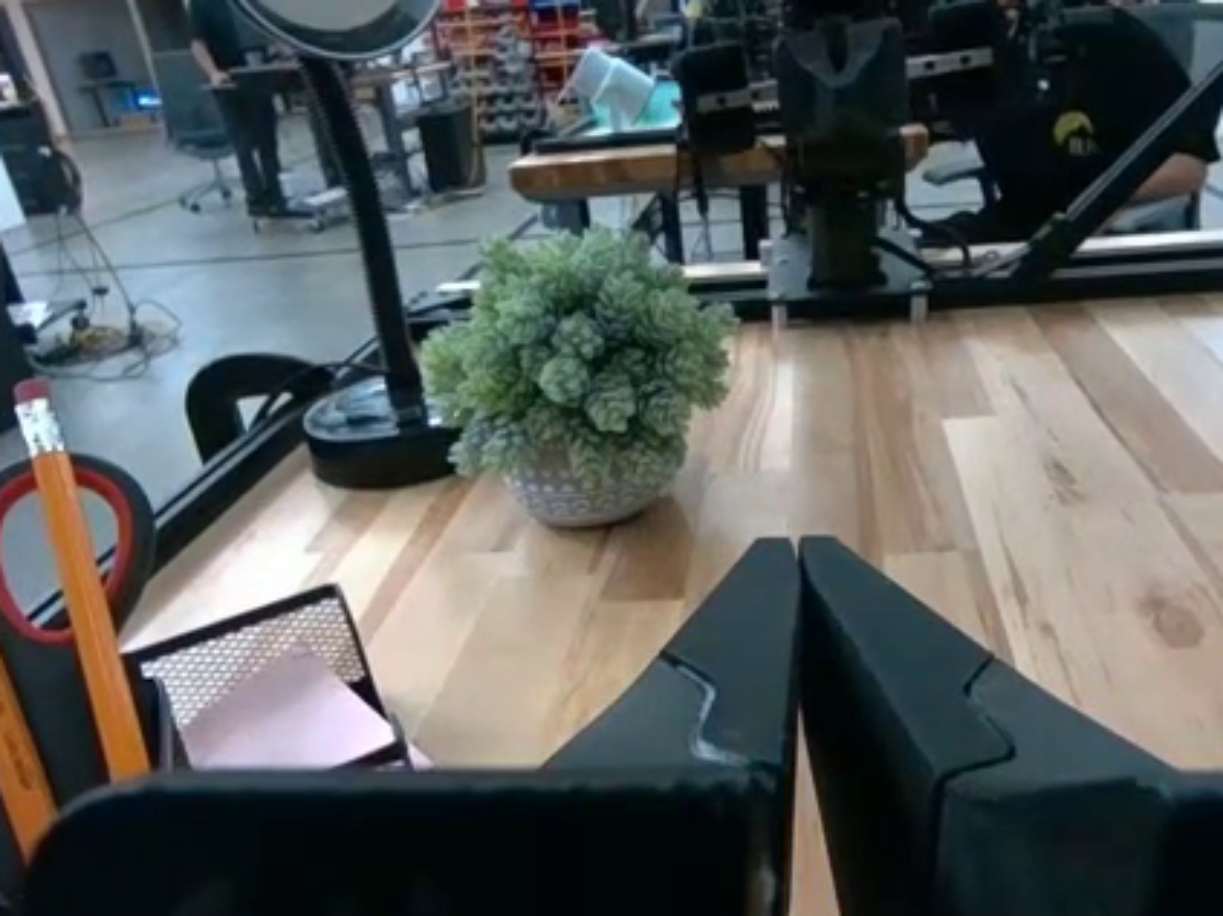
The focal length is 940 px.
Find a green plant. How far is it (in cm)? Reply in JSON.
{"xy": [576, 374], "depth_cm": 39.7}
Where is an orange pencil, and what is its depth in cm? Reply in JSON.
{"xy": [88, 605], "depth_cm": 21.1}
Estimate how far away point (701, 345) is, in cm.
43.3
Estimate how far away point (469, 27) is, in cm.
484.8
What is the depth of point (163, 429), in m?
2.898
